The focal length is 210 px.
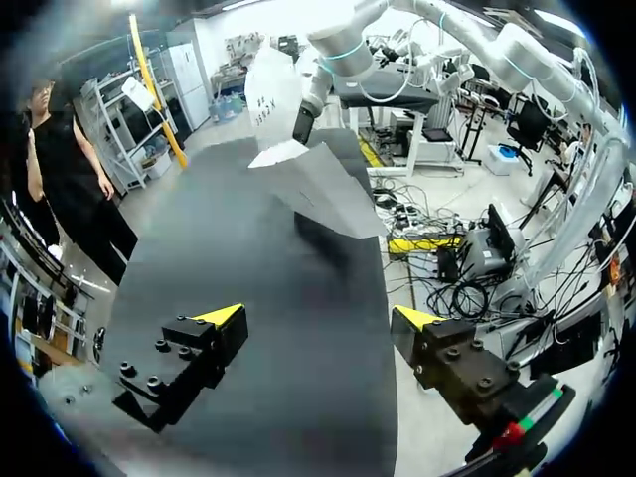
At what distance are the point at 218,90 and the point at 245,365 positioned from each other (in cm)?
491.6

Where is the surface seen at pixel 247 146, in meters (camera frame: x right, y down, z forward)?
(-0.268, -0.325, 0.708)

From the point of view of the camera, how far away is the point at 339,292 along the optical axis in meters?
0.34

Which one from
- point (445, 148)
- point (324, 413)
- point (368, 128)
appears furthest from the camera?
point (368, 128)

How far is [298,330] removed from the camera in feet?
1.01

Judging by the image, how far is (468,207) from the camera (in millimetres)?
1422

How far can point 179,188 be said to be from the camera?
1.986 feet

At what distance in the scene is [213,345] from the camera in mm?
71

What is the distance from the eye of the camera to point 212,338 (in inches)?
2.82

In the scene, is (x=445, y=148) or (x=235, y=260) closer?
(x=235, y=260)

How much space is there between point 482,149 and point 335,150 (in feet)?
8.83

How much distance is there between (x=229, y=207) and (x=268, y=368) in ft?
1.29

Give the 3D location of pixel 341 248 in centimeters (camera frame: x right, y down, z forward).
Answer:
(4.1, 2.9, 39.4)

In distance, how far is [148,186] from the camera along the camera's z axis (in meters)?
2.19

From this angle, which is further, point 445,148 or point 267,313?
point 445,148

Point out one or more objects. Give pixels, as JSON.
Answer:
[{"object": "box", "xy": [303, 174]}]

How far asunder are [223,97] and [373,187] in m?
3.33

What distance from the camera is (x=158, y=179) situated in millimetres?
2243
